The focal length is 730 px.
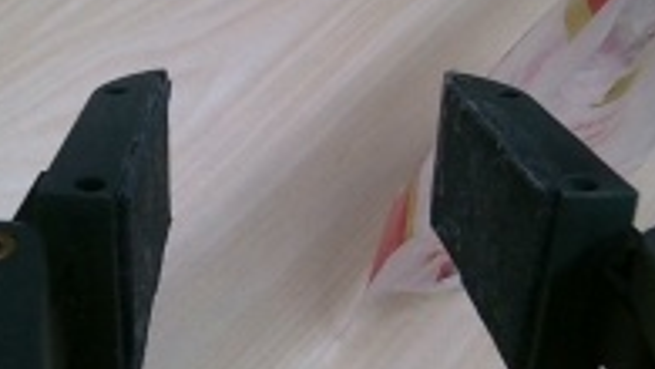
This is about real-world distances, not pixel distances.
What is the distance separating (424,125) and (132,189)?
0.208 m

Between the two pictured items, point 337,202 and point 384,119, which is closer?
point 337,202

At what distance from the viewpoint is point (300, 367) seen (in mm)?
221

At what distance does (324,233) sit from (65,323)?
0.170 metres

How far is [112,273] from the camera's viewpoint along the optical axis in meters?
0.080

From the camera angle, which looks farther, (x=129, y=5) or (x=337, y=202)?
(x=129, y=5)

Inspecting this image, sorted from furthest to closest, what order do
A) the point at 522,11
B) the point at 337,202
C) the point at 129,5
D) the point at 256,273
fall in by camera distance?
the point at 522,11 → the point at 129,5 → the point at 337,202 → the point at 256,273

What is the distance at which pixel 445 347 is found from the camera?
236 millimetres

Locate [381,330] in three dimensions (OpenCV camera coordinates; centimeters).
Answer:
(1.6, 4.5, 23.4)

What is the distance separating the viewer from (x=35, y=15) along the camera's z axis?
26.2 cm

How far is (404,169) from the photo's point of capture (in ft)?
0.880

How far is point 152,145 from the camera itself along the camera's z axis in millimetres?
97

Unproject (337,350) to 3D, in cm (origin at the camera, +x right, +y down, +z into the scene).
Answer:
(0.2, 5.0, 22.7)

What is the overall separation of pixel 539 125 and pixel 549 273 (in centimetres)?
2.1

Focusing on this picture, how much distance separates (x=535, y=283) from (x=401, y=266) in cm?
11.6

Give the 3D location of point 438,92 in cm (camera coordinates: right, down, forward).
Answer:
(4.3, -3.7, 29.1)

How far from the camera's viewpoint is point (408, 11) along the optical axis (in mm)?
311

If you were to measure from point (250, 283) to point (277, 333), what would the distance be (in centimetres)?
1.8

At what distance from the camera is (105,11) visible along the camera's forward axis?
27.2cm

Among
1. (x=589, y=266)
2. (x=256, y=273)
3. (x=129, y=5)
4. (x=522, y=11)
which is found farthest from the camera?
(x=522, y=11)

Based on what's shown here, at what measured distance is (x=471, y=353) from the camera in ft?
0.778

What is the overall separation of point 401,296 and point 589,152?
0.158 m

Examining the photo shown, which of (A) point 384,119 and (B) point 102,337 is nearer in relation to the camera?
(B) point 102,337
